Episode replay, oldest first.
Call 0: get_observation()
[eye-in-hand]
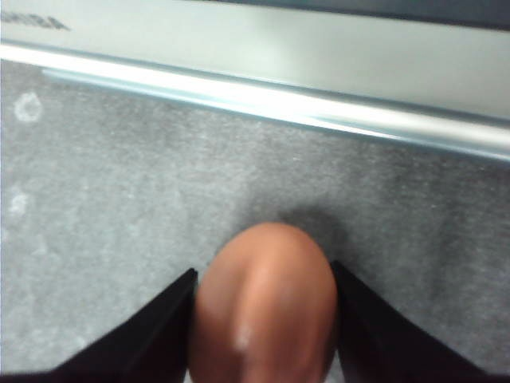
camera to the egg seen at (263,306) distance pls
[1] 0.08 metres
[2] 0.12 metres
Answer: 1
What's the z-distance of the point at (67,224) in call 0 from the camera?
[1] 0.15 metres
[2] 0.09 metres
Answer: 1
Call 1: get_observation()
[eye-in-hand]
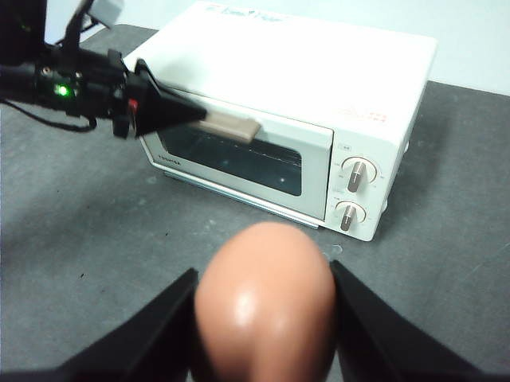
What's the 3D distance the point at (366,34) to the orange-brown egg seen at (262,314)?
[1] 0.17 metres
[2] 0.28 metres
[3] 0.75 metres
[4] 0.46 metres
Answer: 4
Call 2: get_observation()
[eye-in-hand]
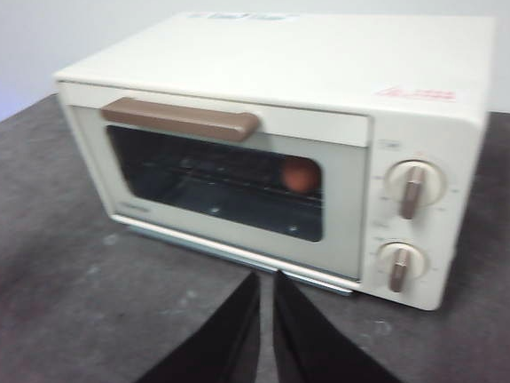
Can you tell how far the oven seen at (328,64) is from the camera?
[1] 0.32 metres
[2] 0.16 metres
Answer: 1
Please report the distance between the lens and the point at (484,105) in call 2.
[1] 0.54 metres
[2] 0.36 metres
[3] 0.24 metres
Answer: 3
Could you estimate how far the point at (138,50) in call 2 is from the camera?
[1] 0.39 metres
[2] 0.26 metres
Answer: 1
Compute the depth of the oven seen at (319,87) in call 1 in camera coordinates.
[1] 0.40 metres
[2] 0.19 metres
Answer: 1
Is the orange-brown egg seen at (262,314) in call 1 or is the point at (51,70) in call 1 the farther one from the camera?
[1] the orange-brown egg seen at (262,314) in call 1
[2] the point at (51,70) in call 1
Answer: 2
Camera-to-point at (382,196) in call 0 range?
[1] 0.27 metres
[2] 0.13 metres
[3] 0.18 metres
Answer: 2
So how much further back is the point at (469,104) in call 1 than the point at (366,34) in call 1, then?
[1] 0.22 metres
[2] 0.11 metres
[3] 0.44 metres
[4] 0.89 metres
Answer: 1
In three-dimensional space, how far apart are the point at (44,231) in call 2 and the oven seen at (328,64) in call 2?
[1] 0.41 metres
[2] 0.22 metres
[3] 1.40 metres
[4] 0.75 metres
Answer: 1
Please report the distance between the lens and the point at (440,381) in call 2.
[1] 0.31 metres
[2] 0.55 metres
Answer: 1
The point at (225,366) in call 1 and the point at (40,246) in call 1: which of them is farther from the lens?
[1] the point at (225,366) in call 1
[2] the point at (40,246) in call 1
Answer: 2
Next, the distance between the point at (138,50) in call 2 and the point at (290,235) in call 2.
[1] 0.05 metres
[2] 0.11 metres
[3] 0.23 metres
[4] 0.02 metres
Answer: 3
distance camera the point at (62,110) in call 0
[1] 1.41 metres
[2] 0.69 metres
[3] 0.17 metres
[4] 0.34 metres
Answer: 3
